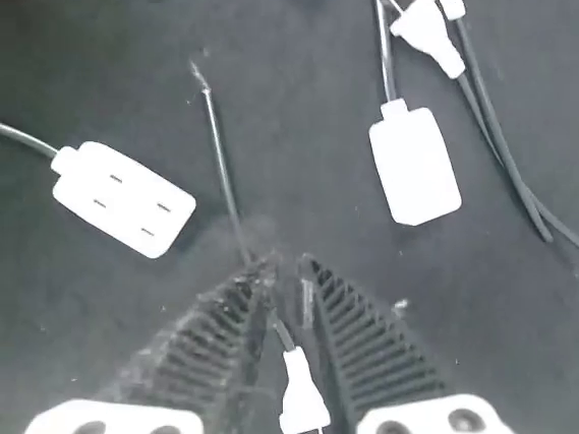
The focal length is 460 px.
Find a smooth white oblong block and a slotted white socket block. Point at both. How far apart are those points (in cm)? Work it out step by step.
Smooth white oblong block: at (413, 164), depth ≈ 21.9 cm
Slotted white socket block: at (121, 197), depth ≈ 18.9 cm
Difference in the image plane ≈ 12.6 cm
Depth difference = 21.9 - 18.9 = 3.0 cm
Total distance = sqrt(difference in the image plane^2 + depth difference^2) = sqrt(12.6^2 + 3.0^2) = 13.0 cm
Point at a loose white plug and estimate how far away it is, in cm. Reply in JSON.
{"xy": [425, 26], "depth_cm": 21.6}
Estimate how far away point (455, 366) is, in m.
0.251
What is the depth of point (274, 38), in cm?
21.3
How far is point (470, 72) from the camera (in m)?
0.235
